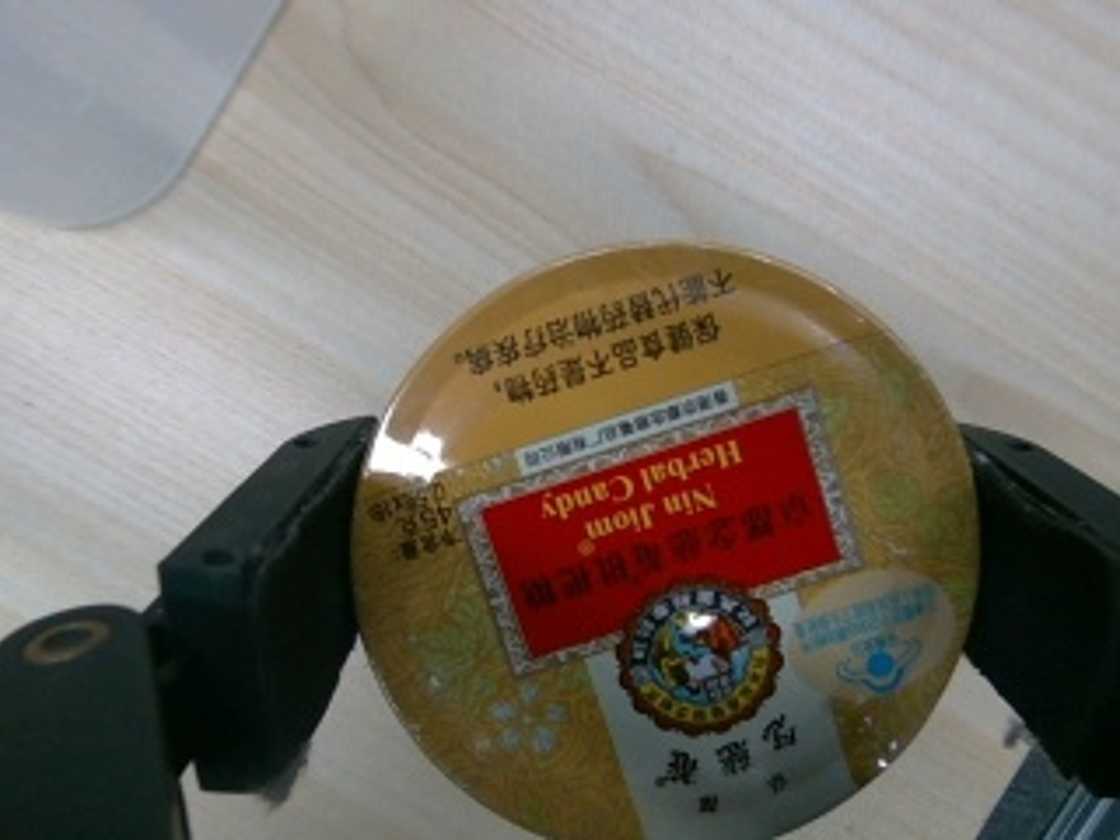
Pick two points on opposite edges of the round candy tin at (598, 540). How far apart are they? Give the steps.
Actual size ≈ 5.9 cm
Edges: (355, 540), (974, 540)
Size in the image = 974 - 355 = 619 px
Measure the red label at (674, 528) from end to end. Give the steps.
Actual size ≈ 3.1 cm
Edges: (507, 583), (817, 483)
Size in the image = √((817 - 507)² + (583 - 483)²) = 326 px
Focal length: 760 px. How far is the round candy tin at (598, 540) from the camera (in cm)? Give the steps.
Distance from the camera = focal length · actual size / size in the image = 760 · 5.9 / 619 = 7.2 cm
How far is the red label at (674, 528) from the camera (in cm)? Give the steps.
Distance from the camera = focal length · actual size / size in the image = 760 · 3.1 / 326 = 7.2 cm
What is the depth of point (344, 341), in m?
0.160
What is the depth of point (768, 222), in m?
0.162
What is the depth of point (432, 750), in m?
0.074
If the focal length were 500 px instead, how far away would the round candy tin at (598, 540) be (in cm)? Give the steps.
Distance from the camera = focal length · actual size / size in the image = 500 · 5.9 / 619 = 4.8 cm
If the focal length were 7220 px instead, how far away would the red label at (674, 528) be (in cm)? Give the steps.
Distance from the camera = focal length · actual size / size in the image = 7220 · 3.1 / 326 = 68.7 cm
